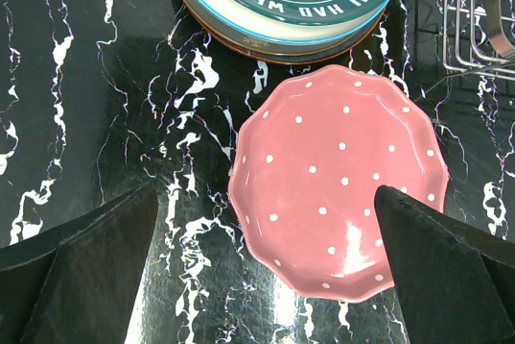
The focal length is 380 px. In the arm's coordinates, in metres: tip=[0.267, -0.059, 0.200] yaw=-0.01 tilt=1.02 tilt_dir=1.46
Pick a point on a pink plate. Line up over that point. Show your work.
Pink plate: pixel (339, 171)
Spot straight below the gripper: (238, 197)
Offset right in the picture ≈ 0.089 m
Offset up in the picture ≈ 0.024 m
Picture right, in the arm's axes = (cos(yaw), sin(yaw)) = (cos(-0.01), sin(-0.01)) = (1.000, -0.010)
Picture up, in the arm's axes = (-sin(yaw), cos(yaw)) = (0.010, 1.000)
Move = offset right × picture right + offset up × picture up = 0.089 × (1.000, -0.010) + 0.024 × (0.010, 1.000) = (0.089, 0.023) m
Target = tip + move = (0.267, -0.059) + (0.089, 0.023) = (0.356, -0.036) m
Length of the move = √(0.089² + 0.023²) = 0.092 m
Already lined up (within 0.02 m)? 0.092 ≥ 0.02, so no
